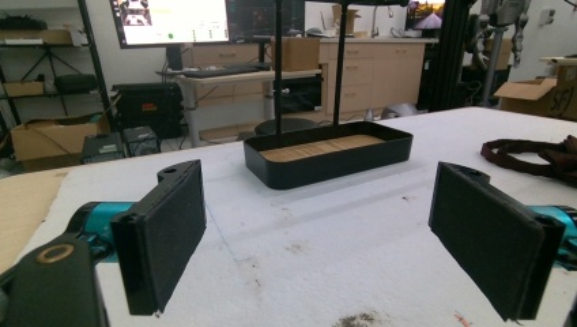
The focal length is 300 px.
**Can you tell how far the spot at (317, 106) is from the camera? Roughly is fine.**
I'd estimate 3.1m.

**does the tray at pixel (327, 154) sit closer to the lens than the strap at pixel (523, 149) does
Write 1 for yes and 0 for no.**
1

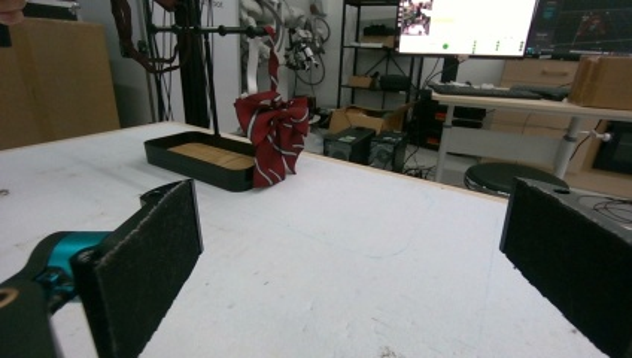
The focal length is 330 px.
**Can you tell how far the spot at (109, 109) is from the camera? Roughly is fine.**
I'd estimate 1.9m.

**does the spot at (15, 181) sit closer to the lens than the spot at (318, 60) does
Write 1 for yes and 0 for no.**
1

